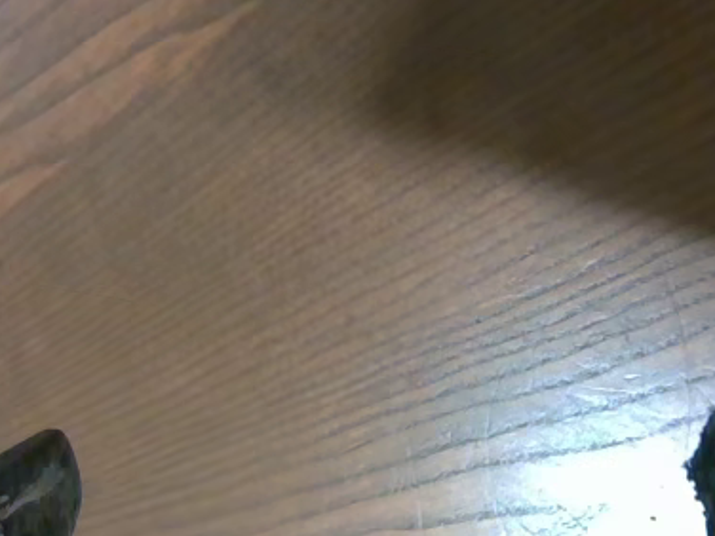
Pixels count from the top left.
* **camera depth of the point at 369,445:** 20 centimetres
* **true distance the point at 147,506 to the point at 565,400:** 17 centimetres
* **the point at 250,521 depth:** 22 centimetres
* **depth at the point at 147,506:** 24 centimetres
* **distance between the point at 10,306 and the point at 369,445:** 17 centimetres
